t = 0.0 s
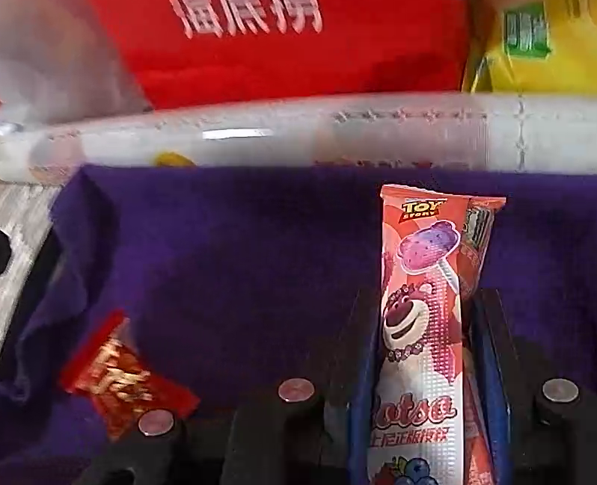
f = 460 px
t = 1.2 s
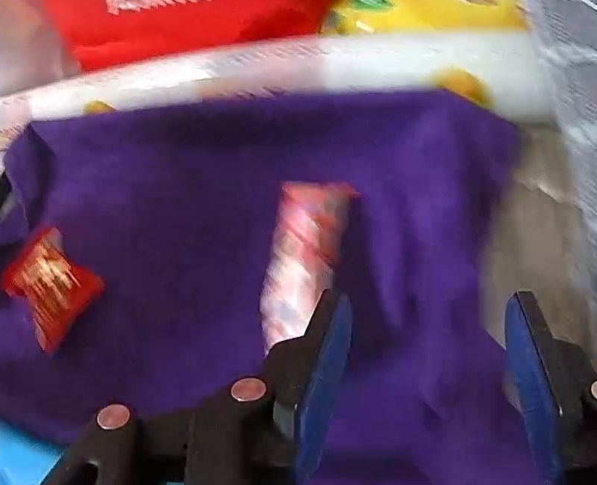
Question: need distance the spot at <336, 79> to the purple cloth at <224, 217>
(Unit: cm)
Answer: 10.1 cm

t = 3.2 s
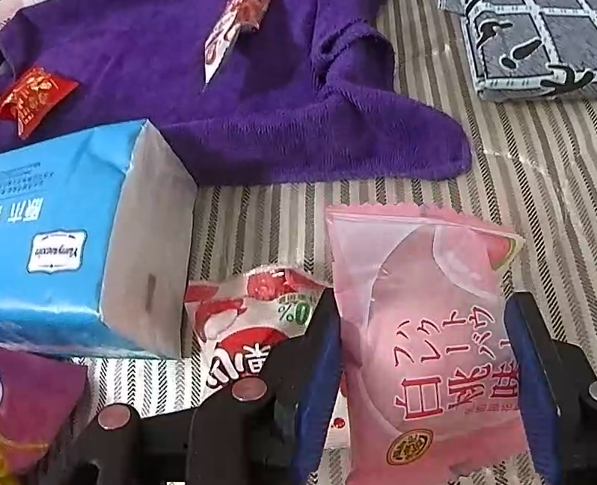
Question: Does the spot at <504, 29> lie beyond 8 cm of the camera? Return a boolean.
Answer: true

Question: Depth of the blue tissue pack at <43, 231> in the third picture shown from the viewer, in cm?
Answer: 15.5 cm

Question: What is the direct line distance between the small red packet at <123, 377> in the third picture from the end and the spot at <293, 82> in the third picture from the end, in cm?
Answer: 18.2 cm

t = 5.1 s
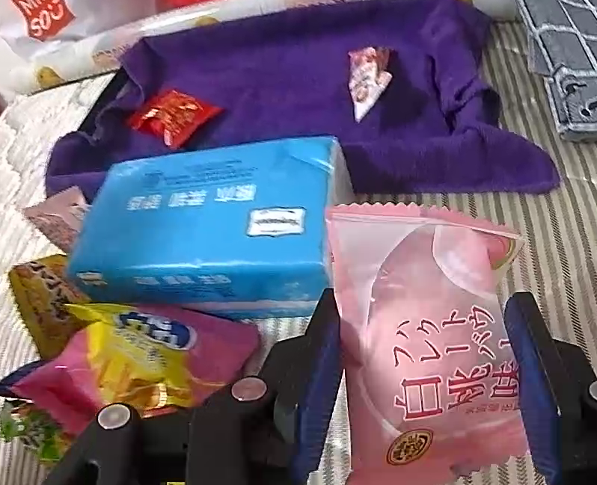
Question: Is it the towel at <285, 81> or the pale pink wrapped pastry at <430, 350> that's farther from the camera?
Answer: the towel

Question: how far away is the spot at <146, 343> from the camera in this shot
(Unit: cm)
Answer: 19.7 cm

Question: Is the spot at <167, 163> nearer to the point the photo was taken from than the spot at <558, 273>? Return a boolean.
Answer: false

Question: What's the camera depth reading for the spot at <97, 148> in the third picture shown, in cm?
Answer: 17.0 cm

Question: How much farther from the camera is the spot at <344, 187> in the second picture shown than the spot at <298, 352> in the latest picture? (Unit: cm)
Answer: 15.0 cm

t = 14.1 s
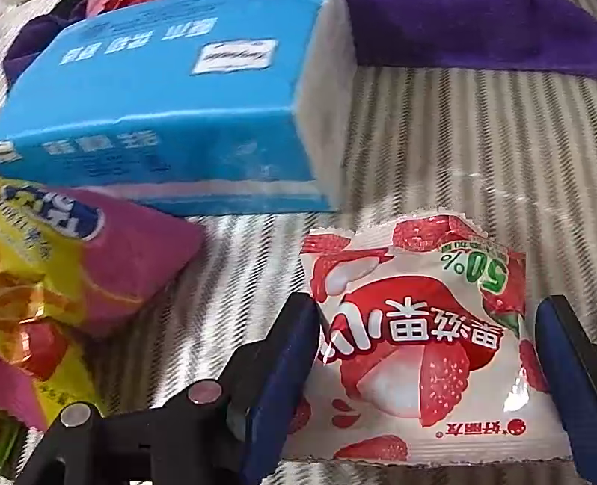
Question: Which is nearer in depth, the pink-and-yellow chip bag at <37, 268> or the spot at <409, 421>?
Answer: the spot at <409, 421>

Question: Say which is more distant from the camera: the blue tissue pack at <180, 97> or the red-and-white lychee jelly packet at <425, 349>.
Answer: the blue tissue pack

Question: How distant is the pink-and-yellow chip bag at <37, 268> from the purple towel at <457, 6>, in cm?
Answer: 18.4 cm

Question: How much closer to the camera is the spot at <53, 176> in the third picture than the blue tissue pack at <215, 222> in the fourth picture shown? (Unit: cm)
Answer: 5.8 cm

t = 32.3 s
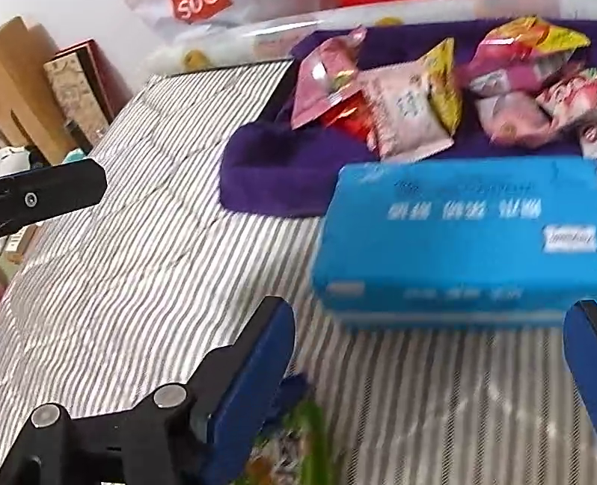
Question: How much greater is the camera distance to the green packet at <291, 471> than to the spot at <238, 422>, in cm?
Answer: 12.0 cm

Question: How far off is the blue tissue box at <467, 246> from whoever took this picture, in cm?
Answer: 21.0 cm

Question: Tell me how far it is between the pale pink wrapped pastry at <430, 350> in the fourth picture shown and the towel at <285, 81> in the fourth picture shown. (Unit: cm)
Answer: 33.3 cm

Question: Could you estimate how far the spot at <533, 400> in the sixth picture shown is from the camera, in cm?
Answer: 20.6 cm

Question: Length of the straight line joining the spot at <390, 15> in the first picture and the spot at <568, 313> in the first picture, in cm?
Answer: 15.9 cm

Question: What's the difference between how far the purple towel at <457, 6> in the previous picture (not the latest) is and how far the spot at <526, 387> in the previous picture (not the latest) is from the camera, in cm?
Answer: 7.9 cm

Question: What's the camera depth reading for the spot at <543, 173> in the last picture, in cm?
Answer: 21.7 cm

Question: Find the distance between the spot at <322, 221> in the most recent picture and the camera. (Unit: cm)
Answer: 33.5 cm

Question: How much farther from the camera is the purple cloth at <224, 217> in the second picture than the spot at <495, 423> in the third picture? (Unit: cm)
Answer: 16.8 cm

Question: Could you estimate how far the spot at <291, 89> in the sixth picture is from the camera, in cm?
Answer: 41.7 cm

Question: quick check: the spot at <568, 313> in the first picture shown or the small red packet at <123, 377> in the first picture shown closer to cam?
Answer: the spot at <568, 313> in the first picture shown

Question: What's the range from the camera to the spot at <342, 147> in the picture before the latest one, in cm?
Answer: 17.5 cm

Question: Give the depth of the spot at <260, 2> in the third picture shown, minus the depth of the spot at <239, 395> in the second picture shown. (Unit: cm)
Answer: 19.1 cm

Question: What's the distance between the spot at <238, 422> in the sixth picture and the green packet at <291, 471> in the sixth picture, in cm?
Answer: 14.2 cm

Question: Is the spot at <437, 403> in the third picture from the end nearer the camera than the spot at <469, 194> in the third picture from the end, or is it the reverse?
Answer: the spot at <437, 403> in the third picture from the end

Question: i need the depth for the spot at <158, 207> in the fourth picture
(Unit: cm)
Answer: 24.2 cm

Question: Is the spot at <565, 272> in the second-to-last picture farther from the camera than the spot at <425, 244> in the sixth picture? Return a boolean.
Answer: false

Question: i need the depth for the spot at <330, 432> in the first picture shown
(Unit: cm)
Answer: 7.7 cm

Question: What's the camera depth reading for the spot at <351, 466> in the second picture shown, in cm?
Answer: 16.4 cm

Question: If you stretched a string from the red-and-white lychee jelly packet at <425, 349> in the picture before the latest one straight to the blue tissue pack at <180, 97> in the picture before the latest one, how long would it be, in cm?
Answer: 10.1 cm

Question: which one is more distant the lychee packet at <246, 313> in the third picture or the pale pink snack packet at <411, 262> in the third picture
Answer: the lychee packet

